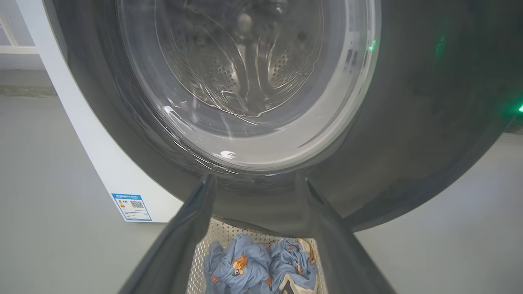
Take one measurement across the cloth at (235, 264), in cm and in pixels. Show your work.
True size ≈ 14.2 cm
Opposite edges: (204, 264), (269, 264)
Size in the image = 269 - 204 = 65 px
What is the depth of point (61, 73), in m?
0.29
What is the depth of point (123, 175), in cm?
41.2
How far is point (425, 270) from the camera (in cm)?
50.2
